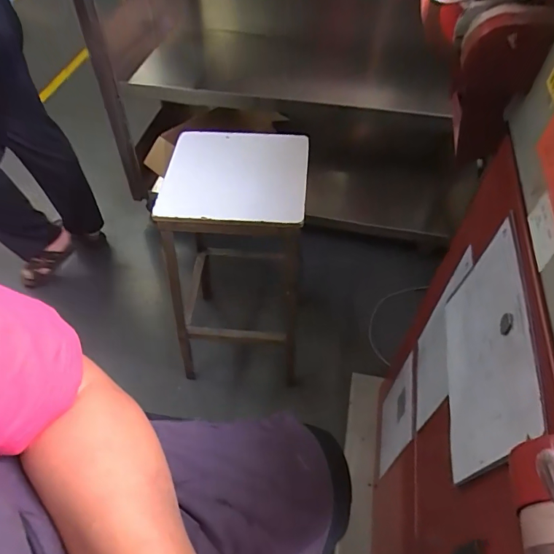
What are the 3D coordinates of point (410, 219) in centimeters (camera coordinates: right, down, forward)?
(53.3, -22.5, 182.4)

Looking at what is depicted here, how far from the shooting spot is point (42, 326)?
11.79 inches

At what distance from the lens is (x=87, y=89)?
137.9 centimetres

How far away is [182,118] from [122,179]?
0.41 m

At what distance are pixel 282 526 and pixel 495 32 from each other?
0.60 meters

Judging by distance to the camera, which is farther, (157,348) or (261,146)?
(157,348)

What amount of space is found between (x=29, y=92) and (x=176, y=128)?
49.7 centimetres

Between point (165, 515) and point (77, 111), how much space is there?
4.888ft

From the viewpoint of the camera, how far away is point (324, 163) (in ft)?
5.00

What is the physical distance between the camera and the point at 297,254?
4.601 feet

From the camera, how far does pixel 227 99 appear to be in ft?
3.96

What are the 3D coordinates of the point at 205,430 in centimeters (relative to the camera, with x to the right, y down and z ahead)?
(-8.7, 18.6, 50.4)

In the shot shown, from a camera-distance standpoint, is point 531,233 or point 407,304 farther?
point 407,304

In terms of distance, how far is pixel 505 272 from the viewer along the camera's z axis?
1.897ft

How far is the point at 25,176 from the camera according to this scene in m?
1.45

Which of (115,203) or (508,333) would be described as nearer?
(508,333)

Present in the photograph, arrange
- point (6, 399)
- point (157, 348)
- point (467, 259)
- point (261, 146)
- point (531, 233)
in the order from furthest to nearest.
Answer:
point (157, 348) → point (261, 146) → point (467, 259) → point (531, 233) → point (6, 399)

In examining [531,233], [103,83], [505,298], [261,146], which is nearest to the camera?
[531,233]

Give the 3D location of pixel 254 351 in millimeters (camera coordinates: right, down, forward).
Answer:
(-72, 235, 1335)

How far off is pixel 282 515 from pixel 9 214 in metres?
1.32

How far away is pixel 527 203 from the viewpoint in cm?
51.3

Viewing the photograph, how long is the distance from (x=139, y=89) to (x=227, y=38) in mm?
291

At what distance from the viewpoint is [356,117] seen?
1237mm
